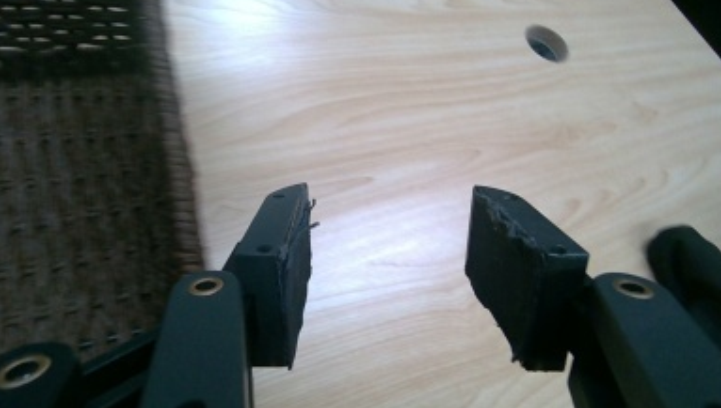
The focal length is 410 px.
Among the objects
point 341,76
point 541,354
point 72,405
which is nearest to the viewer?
point 72,405

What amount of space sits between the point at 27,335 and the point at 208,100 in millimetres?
172

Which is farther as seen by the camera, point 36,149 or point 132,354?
point 36,149

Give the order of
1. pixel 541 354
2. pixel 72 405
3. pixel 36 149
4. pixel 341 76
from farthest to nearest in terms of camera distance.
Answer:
pixel 341 76, pixel 36 149, pixel 541 354, pixel 72 405

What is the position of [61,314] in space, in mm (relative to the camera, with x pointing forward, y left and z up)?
(195, 148, -55)

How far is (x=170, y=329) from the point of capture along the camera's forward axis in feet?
0.198

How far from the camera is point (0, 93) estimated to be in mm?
229

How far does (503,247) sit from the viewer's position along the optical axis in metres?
0.088

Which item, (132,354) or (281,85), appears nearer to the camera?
(132,354)

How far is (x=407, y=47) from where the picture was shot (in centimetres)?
36.1

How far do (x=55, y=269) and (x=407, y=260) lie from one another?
0.199 meters

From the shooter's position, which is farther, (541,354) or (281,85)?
(281,85)

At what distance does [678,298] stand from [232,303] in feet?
1.168

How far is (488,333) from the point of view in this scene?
0.264 m

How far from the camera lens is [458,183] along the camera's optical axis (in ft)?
1.020

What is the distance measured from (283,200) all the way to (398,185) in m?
0.202

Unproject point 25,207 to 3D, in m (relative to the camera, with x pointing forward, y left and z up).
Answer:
(0.210, 0.177, -0.002)

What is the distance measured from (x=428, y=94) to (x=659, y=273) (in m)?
0.229

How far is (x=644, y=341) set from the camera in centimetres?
5.9

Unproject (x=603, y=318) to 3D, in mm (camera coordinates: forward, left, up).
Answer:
(67, -39, -19)

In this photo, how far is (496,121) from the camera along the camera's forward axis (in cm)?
35.3

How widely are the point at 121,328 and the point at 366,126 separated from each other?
0.673 ft

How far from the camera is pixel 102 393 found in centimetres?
6.1
